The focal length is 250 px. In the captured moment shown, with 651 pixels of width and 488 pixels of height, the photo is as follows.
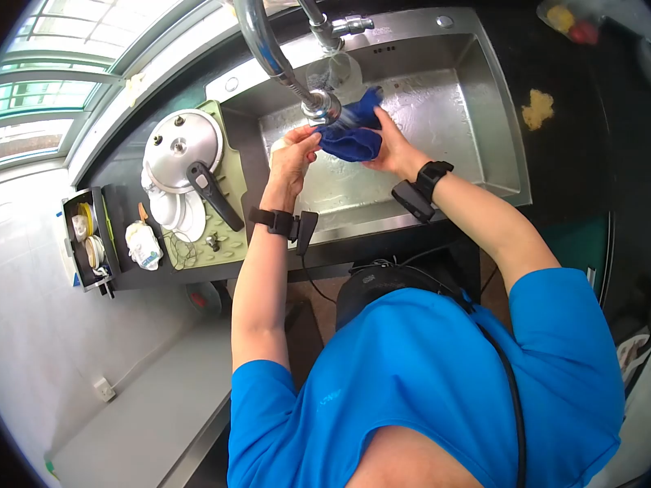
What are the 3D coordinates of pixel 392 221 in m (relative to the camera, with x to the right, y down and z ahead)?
(0.135, -0.045, 0.493)

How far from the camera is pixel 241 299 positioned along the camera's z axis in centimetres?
33.4

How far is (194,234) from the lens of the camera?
592 millimetres

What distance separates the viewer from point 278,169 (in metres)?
0.360

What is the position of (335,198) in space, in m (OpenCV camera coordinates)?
(0.026, -0.126, 0.691)

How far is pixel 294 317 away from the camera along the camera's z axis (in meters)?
1.439

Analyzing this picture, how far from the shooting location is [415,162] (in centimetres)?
36.4

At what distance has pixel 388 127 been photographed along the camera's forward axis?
0.386m

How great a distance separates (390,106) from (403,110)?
1.45 inches

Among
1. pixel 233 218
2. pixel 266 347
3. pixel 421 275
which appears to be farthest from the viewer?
pixel 233 218

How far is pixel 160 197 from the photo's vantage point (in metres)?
0.535

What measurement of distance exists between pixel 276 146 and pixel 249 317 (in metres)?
0.271

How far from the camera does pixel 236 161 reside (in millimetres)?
529

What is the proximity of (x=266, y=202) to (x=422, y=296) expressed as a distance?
0.845 ft

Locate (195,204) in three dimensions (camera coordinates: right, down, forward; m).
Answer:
(-0.329, -0.098, 0.565)

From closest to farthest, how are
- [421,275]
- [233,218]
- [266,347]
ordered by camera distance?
[266,347], [421,275], [233,218]

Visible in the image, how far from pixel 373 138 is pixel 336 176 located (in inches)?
11.06

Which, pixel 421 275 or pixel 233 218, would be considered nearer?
pixel 421 275

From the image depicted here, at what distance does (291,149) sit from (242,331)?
276 mm

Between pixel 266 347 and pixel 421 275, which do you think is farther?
pixel 421 275

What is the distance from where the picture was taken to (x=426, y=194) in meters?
0.355

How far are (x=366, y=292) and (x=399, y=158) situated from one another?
0.793ft
